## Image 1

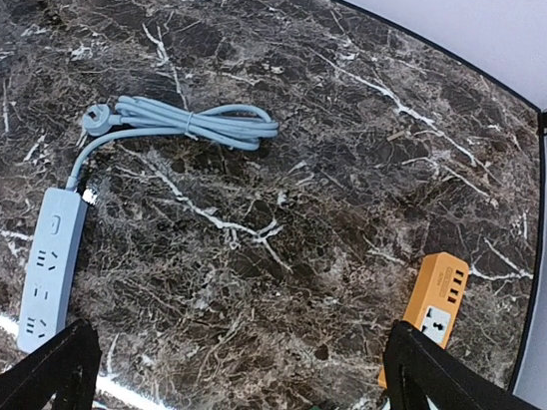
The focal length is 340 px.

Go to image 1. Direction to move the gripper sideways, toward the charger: left.
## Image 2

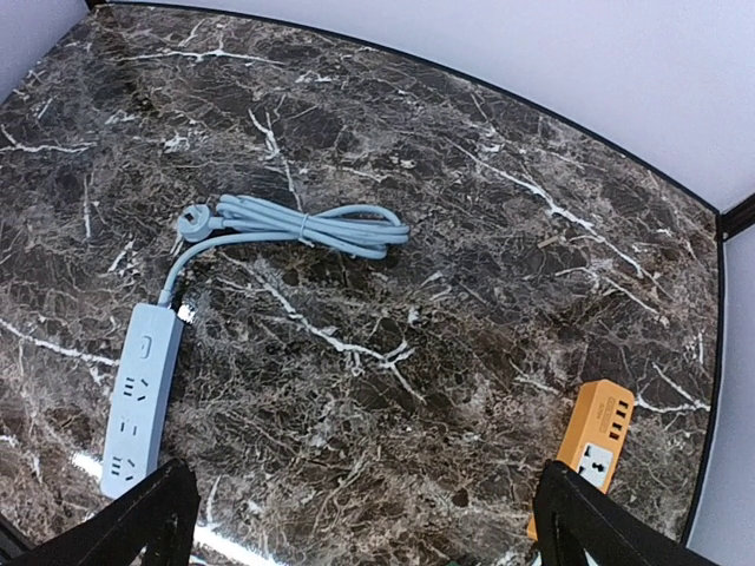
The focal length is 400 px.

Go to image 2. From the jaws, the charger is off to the left as seen in the photo.
